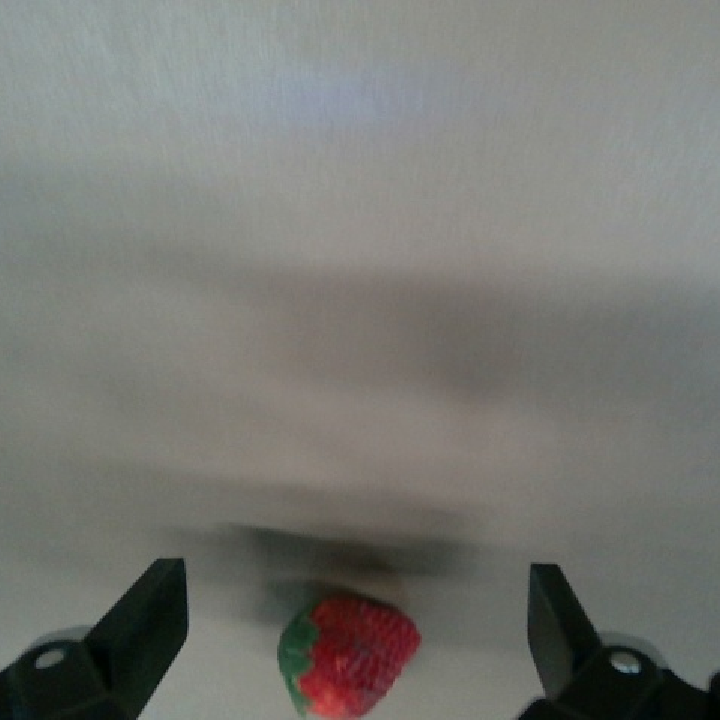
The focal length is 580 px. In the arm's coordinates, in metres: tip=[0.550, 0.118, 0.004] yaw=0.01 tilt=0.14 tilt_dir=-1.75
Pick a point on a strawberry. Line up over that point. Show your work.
Strawberry: pixel (348, 645)
Where the gripper would land: (365, 558)
Error right in the picture ≈ -0.003 m
Error up in the picture ≈ -0.015 m
Picture right, in the arm's axes = (cos(yaw), sin(yaw)) = (cos(0.01), sin(0.01)) = (1.000, 0.010)
Picture up, in the arm's axes = (-sin(yaw), cos(yaw)) = (-0.010, 1.000)
Move = error right × picture right + error up × picture up = -0.003 × (1.000, 0.010) + (-0.015) × (-0.010, 1.000) = (-0.003, -0.015) m
Goal = tip + move = (0.550, 0.118) + (-0.003, -0.015) = (0.547, 0.103) m
Length of the move = √((-0.003)² + (-0.015)²) = 0.015 m
Lined up before the move (within 0.02 m)? 0.015 < 0.02, so yes
